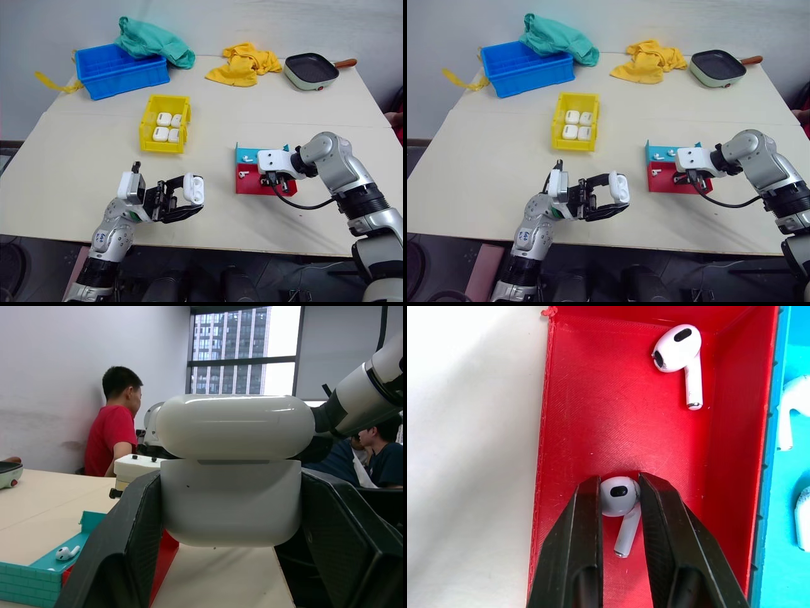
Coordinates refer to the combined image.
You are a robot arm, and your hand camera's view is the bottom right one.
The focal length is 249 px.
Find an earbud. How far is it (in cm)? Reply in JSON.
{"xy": [616, 496], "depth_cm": 9.4}
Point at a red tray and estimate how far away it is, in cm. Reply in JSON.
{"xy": [570, 400], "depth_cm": 10.6}
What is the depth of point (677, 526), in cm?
6.5
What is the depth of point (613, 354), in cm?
10.6
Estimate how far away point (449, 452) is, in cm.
10.4
